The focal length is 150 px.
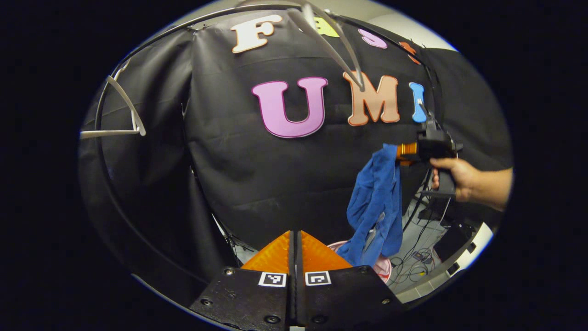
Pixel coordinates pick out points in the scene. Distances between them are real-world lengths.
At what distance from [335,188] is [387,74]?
0.731 metres

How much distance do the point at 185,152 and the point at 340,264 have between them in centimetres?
64.8

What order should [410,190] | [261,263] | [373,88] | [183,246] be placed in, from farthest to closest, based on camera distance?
[410,190] > [373,88] > [183,246] > [261,263]

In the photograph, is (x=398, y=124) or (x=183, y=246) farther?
(x=398, y=124)

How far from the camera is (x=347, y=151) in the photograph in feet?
2.087

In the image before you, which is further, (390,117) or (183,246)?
(390,117)

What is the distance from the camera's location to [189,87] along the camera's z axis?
406 mm

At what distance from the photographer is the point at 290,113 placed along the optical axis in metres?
0.545

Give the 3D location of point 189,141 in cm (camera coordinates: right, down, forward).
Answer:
(-43.2, -12.6, 49.1)

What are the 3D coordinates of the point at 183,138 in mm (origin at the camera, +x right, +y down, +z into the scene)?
(-451, -139, 466)

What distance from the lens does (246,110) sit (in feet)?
1.690

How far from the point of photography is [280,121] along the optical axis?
55.1 cm

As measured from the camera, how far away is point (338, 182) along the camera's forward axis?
0.683 m

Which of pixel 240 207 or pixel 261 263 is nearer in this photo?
pixel 261 263

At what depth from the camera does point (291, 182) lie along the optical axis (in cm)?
64.0

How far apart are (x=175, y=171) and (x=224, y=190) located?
9.45 inches

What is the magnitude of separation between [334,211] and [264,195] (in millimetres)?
387

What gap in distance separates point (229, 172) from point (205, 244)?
41.1 centimetres

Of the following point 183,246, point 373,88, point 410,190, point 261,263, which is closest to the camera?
point 261,263

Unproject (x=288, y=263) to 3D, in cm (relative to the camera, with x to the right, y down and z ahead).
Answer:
(-0.3, 7.0, 7.7)

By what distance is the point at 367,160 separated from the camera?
0.661m

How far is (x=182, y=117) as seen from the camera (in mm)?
435

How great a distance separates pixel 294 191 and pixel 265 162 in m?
0.197
